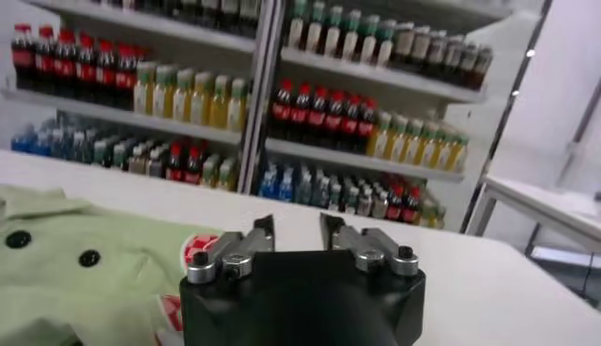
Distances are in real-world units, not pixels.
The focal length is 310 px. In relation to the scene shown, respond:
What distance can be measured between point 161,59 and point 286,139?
73.9cm

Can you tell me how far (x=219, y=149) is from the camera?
146.4 centimetres

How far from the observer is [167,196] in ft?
1.335

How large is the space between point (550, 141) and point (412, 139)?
1.503m

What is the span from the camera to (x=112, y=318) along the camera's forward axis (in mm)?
202

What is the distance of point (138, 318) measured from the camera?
0.206m

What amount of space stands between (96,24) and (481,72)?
1.718m

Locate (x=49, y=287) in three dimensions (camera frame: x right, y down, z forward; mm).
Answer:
(-188, 81, 228)

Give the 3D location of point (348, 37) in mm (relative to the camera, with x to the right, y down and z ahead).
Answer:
(184, -558, 1220)

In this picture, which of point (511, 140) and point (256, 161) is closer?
point (256, 161)

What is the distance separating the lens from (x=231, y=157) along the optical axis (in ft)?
4.807

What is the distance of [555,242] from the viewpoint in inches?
90.48

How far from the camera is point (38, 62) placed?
1130 mm

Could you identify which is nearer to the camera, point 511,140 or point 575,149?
point 575,149

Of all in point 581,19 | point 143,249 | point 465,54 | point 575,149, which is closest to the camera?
point 143,249

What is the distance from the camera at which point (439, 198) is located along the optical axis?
150.7cm

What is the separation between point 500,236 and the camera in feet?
7.650

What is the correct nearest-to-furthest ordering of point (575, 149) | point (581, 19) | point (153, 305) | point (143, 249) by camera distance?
point (153, 305) → point (143, 249) → point (575, 149) → point (581, 19)

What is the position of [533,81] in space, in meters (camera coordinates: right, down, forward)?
(1.519, -0.636, 2.010)

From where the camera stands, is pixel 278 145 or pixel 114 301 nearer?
pixel 114 301

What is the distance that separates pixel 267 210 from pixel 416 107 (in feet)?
4.672

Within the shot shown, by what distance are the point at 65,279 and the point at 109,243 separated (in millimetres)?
49

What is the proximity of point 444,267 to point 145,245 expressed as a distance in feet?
1.137
